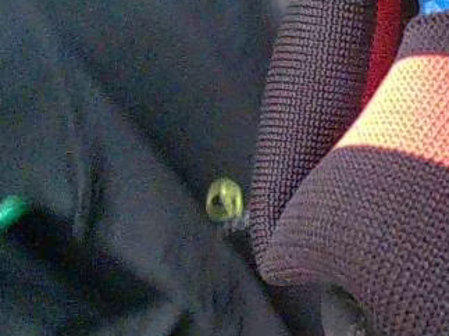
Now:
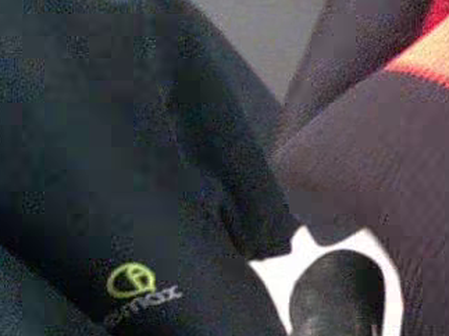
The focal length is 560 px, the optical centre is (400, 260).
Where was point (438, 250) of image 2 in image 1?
moved
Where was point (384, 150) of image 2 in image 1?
moved
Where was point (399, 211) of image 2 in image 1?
moved
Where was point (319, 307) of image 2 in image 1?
on the gripper
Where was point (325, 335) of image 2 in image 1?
on the gripper
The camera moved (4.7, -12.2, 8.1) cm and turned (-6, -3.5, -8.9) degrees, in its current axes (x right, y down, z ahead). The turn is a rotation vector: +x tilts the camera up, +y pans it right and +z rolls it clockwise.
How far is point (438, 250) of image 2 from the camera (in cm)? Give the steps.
Same point in image 1: it moved, so can't triangulate
Depth: about 5.8 cm
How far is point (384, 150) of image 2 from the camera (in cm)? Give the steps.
Same point in image 1: it moved, so can't triangulate
Depth: about 6.2 cm
